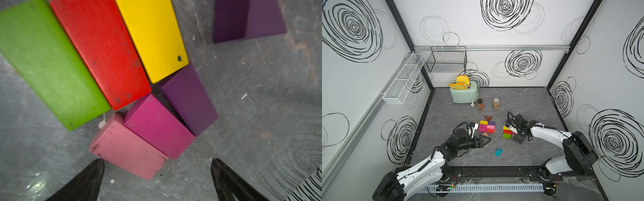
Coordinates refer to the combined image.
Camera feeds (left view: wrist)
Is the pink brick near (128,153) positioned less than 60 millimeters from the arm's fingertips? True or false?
true

